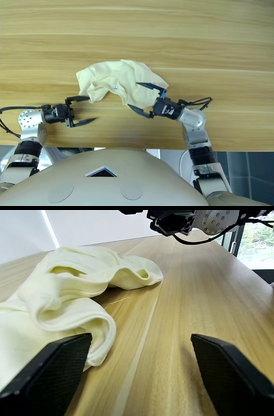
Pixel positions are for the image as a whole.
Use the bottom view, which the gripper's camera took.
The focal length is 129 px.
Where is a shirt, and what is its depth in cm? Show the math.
Position in the image: (73, 283)
Edge pixels: (20, 285), (109, 349)
Apparent span = √((109 - 20)² + (349 - 285)²) = 110 px
Actual span ≈ 9.5 cm
Depth = focal length × actual span / apparent span = 129 × 9.5 / 110 = 11.1 cm
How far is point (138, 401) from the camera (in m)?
0.08
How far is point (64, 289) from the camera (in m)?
0.11
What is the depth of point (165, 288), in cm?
20.3
